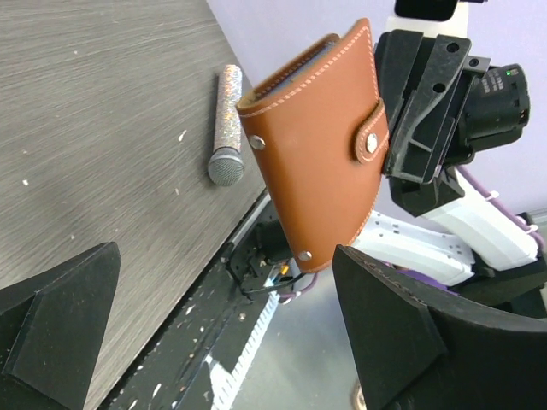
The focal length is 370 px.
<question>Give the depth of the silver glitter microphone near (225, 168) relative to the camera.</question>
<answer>50.6 centimetres.</answer>
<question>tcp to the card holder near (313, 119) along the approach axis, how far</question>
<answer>4.5 centimetres.</answer>
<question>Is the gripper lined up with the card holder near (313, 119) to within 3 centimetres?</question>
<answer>No.</answer>
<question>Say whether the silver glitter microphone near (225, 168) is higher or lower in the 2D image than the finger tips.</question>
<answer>Higher.</answer>
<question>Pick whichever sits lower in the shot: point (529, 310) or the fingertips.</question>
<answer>Point (529, 310).</answer>
